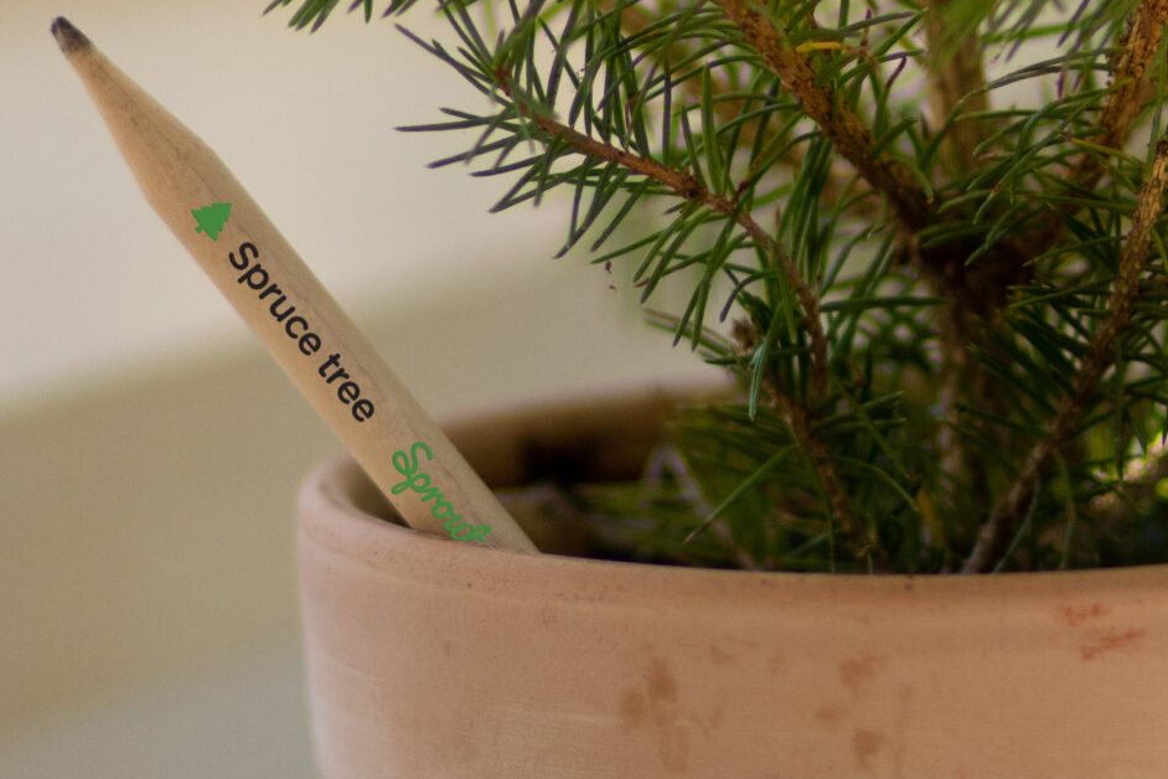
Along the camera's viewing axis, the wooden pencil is 41 centimeters out.
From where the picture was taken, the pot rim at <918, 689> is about 38 centimeters away.
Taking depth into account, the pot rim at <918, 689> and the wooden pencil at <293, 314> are 7 centimeters apart.
